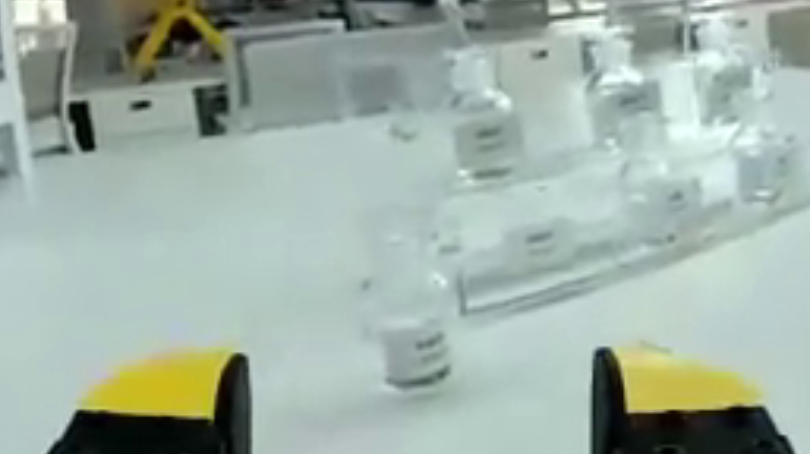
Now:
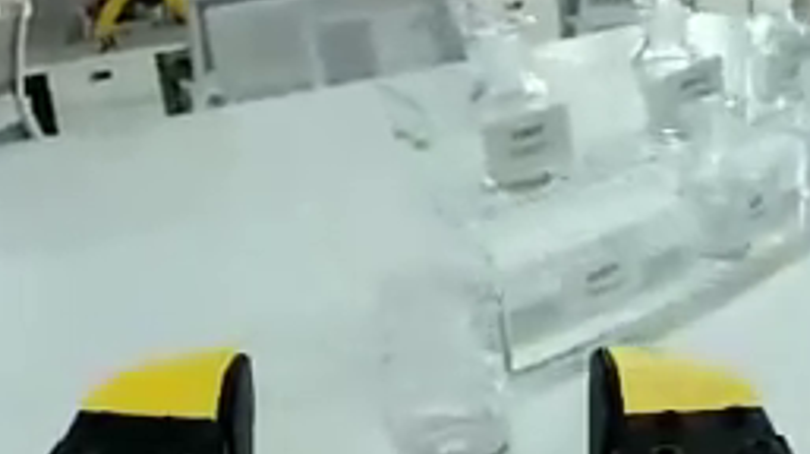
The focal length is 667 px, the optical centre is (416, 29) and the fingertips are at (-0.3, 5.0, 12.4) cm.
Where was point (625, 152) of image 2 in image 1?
[575, 158]
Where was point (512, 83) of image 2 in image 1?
[481, 96]
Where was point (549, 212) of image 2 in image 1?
[504, 198]
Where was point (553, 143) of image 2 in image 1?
[508, 143]
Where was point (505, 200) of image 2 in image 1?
[470, 185]
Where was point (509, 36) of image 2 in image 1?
[480, 59]
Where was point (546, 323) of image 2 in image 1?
[496, 278]
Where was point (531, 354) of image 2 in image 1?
[483, 303]
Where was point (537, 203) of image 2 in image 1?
[495, 190]
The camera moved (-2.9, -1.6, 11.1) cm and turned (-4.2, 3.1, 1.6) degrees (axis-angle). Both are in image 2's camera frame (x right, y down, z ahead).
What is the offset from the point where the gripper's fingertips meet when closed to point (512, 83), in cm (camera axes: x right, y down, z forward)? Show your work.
Match in image 1: (481, 96)
Lens distortion: small
With the camera's turn undone = (481, 96) rotated by (4.2, -3.1, -1.6) degrees = (446, 45)
Shift in x = 446 - 512 = -66 px
Pixels from centre = 446 - 416 = 30 px
Depth = (focal length * move right - pixels from centre * move ahead) / shift = (667 * (-2.9) - 30 * 11.1) / (-66) = (-1934.3 - 333) / (-66) = -2267.3 / (-66) = 34.4 cm
Right of the camera = (x - centre x) * depth / focal length = (512 - 416) * 34.4 / 667 = 5.0 cm
Down from the camera = (y - centre y) * depth / focal length = (83 - 29) * 34.4 / 667 = 2.8 cm
Offset = (right, down, depth) - fingertips = (5.0, 2.8, 34.4) - (-0.3, 5.0, 12.4) = (5.3, -2.2, 22.0) cm
Between the fingers? no
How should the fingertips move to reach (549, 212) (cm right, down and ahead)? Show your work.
Match in image 1: (504, 198)
Lens distortion: small
With the camera's turn undone = (504, 198) rotated by (4.2, -3.1, -1.6) degrees = (470, 144)
Shift in x = 470 - 549 = -79 px
Pixels from centre = 470 - 416 = 54 px
Depth = (focal length * move right - pixels from centre * move ahead) / shift = (667 * (-2.9) - 54 * 11.1) / (-79) = (-1934.3 - 599.4) / (-79) = -2533.7 / (-79) = 32.1 cm
Right of the camera ≈ 6.6 cm
Down from the camera ≈ 9.2 cm
Offset = (right, down, depth) - fingertips = (6.6, 9.2, 32.1) - (-0.3, 5.0, 12.4) = (6.9, 4.2, 19.7) cm
Between the fingers? no
